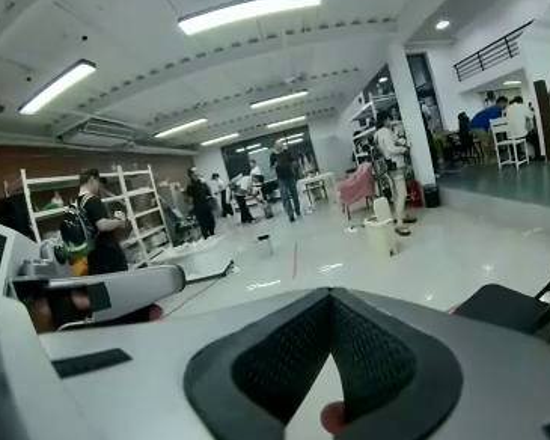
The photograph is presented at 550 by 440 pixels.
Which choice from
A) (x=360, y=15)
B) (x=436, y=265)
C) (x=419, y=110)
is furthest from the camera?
(x=419, y=110)

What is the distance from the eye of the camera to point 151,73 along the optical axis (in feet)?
8.87

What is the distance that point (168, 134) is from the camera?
454.6 cm

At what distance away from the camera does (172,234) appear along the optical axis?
5351 mm

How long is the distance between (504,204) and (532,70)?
2549 mm

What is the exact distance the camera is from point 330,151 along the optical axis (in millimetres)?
4958

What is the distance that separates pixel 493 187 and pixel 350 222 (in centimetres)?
223.5

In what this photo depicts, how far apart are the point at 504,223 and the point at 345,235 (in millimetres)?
2039

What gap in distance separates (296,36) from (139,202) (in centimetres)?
453.0

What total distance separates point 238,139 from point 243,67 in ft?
6.17

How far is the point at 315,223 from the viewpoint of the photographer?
13.784 ft

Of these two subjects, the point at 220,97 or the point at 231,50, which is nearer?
the point at 231,50

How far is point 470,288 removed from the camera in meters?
1.27

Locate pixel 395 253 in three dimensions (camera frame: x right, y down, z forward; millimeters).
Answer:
(1245, 397, 2194)

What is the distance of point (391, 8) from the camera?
190.2 centimetres

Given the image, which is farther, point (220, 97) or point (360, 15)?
point (220, 97)

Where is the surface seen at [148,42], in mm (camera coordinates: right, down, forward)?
(-1543, -1863, 2031)

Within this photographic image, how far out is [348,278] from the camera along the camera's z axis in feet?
7.01

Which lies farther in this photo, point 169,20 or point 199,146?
point 199,146

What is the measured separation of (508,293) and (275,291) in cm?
200.9

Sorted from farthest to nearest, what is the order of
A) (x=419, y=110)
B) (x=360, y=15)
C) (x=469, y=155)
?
(x=469, y=155) → (x=419, y=110) → (x=360, y=15)

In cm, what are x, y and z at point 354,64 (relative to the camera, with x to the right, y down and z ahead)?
(151.5, -317.5, 374.5)

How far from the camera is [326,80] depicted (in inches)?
163.61
